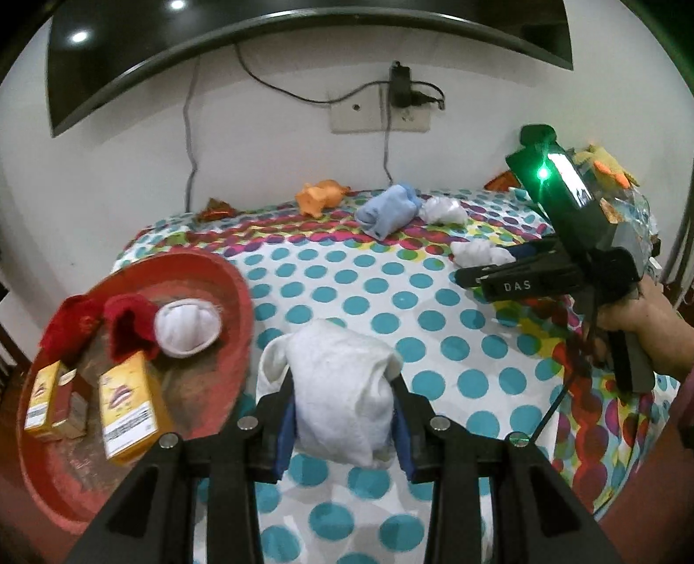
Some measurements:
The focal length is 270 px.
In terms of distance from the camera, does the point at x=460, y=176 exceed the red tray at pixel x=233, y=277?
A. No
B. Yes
B. Yes
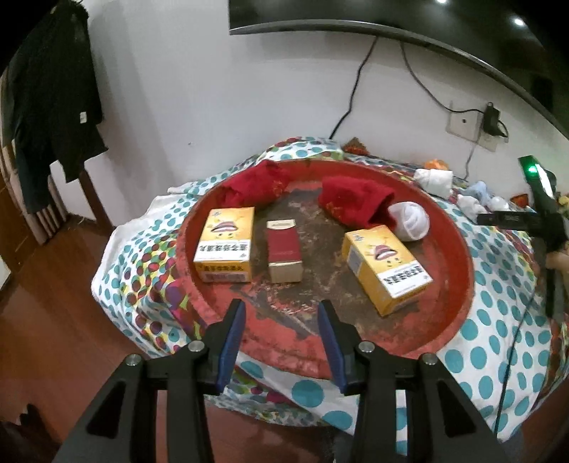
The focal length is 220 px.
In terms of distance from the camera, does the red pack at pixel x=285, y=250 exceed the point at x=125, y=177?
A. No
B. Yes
A. No
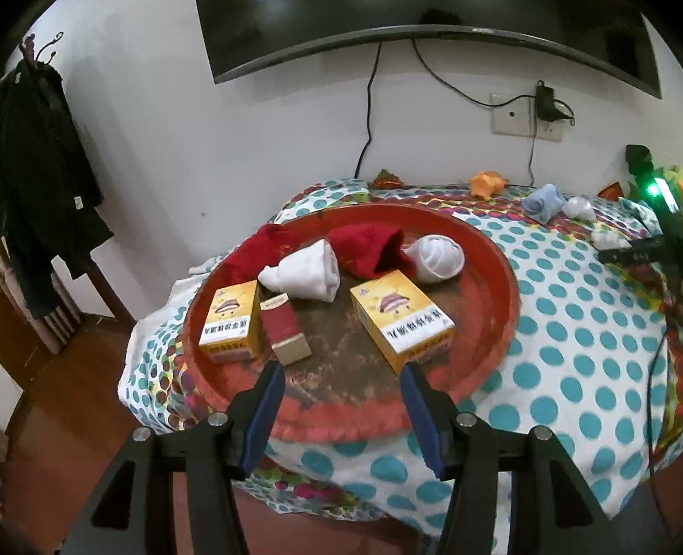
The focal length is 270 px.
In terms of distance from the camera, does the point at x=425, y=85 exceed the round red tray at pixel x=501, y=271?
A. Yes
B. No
A. Yes
